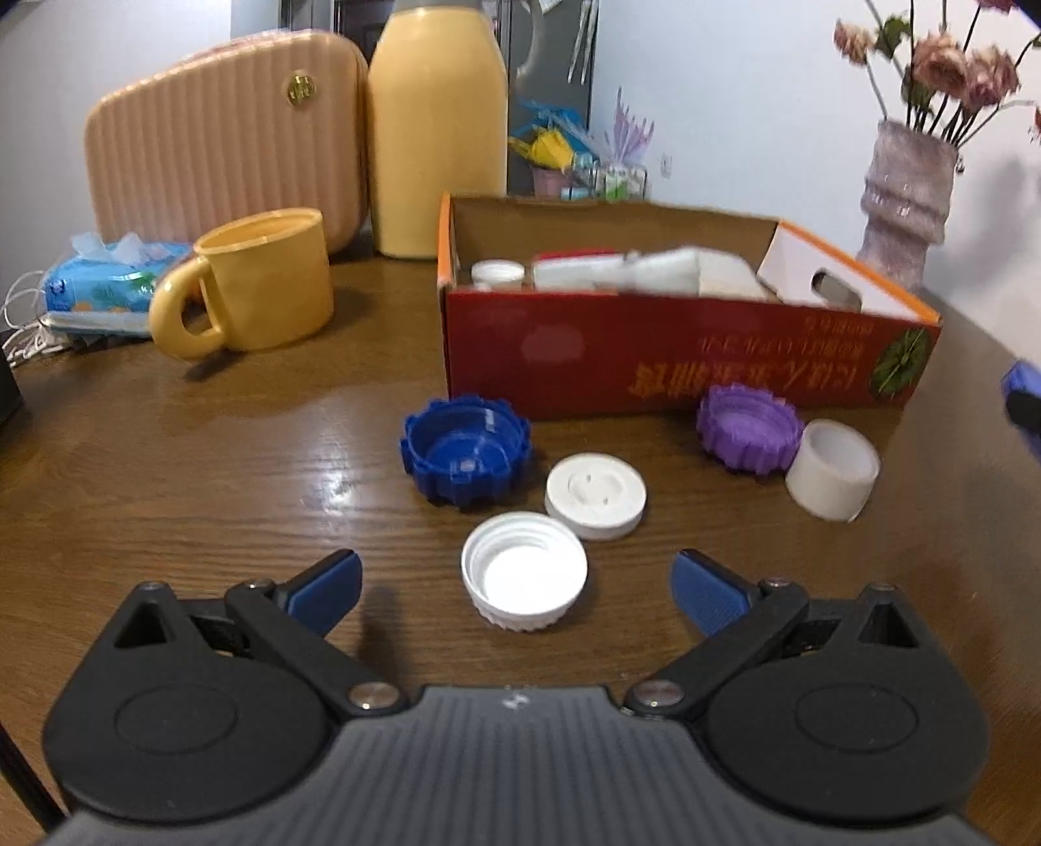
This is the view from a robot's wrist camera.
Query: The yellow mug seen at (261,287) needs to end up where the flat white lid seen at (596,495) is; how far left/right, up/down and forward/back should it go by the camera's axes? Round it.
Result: Right: 20 cm; down: 12 cm; back: 8 cm
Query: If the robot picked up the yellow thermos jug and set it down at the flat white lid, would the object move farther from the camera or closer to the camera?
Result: Closer
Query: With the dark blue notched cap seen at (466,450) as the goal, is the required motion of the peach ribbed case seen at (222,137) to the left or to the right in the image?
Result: Right
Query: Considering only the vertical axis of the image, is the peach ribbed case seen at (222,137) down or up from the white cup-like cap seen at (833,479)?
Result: Up
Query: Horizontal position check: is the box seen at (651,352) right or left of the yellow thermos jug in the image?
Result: Right
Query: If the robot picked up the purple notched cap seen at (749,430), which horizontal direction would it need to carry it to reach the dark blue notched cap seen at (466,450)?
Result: Left
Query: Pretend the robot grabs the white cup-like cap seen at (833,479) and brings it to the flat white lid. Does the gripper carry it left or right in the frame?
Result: Left
